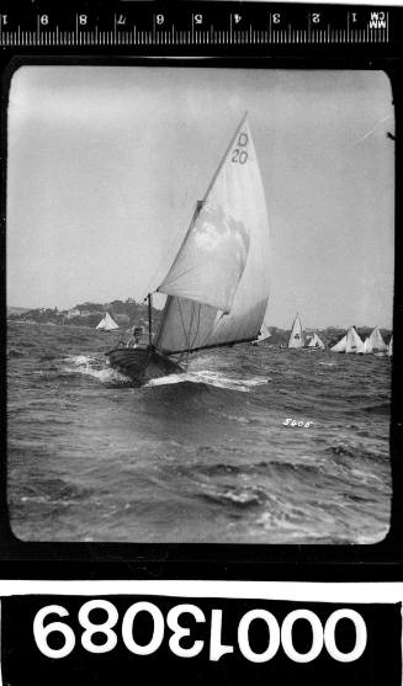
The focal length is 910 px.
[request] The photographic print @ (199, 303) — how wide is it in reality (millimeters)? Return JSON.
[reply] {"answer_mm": 98}
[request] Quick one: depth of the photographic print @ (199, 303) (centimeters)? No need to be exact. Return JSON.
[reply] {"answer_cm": 24}
